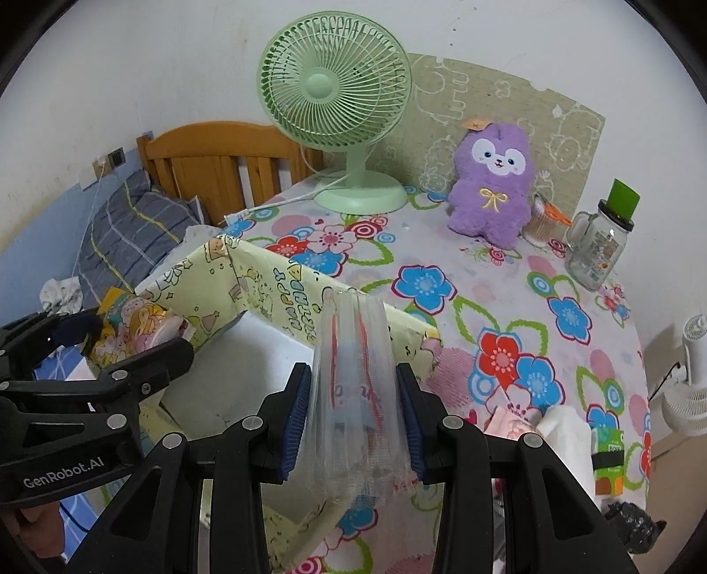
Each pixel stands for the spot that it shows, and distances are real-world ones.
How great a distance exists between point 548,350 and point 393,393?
0.26 m

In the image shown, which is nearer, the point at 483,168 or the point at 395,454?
the point at 395,454

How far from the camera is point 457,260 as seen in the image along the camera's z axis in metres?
0.35

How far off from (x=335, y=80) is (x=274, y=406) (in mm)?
340

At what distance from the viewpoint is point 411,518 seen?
15.0 centimetres

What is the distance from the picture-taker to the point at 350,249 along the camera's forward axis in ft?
1.19

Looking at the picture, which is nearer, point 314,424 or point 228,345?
point 314,424

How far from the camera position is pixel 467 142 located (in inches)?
14.22

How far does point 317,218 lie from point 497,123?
369mm

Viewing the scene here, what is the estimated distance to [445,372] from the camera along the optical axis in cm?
23.7

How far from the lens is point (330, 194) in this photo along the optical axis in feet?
1.44

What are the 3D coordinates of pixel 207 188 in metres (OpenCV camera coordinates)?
(-0.494, -0.392, 0.782)

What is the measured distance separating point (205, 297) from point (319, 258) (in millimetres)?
166

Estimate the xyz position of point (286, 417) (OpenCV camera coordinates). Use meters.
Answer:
(-0.020, 0.036, 0.078)

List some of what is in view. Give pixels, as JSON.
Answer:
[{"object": "black bag", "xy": [632, 521]}, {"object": "green tissue pack", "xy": [611, 454]}, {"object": "clear plastic bag", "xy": [353, 388]}]

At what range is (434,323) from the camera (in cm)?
27.7

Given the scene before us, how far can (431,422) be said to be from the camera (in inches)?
3.01
